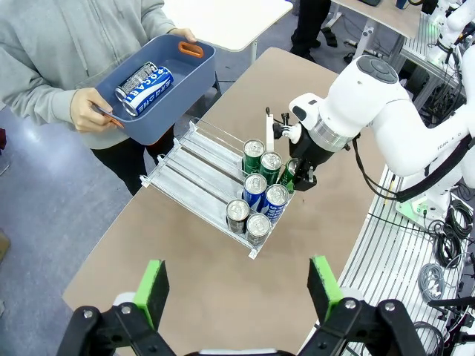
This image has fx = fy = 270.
**Question:** Tell me the width of the black-and-silver can at (238, 208) in the real world.
**Answer:** roughly 0.047 m

**Question:** What's the depth of the blue-and-white can at (276, 199) in this frame?
**Answer:** roughly 0.574 m

